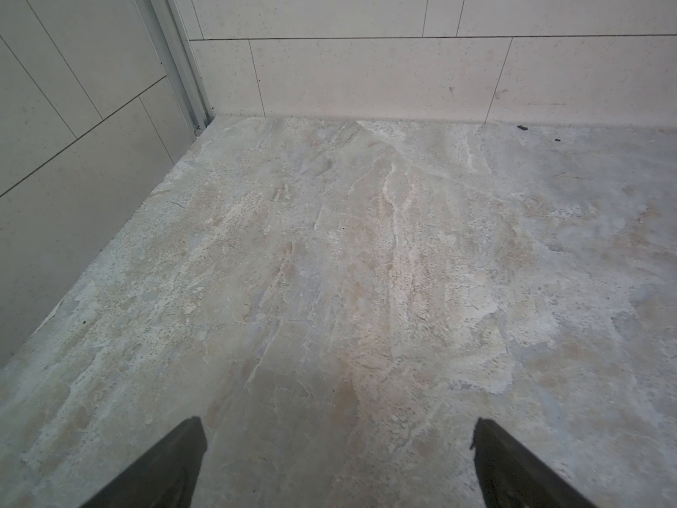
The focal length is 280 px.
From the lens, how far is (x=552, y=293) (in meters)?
0.191

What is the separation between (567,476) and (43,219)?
0.401 meters

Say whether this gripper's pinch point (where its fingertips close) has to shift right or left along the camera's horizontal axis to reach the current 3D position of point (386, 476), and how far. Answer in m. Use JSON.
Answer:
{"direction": "right", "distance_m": 0.023}

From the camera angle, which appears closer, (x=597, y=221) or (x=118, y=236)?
(x=597, y=221)

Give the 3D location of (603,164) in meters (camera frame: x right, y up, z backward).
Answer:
(0.260, 0.081, -0.277)

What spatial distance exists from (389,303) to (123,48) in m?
0.372

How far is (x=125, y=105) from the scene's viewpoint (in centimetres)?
31.7

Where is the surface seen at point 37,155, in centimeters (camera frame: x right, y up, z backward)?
(-25.1, 7.7, -24.3)

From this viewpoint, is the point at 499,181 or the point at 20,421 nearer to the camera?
the point at 20,421

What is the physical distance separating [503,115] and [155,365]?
433 mm

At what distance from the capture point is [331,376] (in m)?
0.165

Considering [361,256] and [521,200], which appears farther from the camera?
[521,200]

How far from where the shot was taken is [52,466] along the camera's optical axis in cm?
14.5

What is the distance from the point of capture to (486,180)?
0.271 metres

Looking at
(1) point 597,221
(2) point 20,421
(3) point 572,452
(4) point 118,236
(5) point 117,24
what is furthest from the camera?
(5) point 117,24

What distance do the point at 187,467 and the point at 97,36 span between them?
37.8cm

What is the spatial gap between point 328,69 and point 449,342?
33.3 centimetres

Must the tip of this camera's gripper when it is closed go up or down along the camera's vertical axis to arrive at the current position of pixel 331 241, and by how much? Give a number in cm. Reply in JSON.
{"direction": "up", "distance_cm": 6.2}

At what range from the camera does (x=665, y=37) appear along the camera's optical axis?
294 mm

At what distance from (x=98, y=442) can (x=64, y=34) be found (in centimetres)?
31.5

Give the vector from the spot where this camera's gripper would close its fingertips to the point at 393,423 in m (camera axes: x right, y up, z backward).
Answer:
(0.029, -0.030, -0.055)

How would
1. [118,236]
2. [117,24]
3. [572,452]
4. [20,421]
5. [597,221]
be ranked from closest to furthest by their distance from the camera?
[572,452] < [20,421] < [597,221] < [118,236] < [117,24]

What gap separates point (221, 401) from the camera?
0.526 ft

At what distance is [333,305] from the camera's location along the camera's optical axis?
0.195 meters

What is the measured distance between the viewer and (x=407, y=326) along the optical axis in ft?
0.596

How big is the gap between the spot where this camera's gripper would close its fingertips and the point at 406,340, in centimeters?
9.3

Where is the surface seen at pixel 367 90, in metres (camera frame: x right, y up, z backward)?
(0.037, 0.194, -0.366)
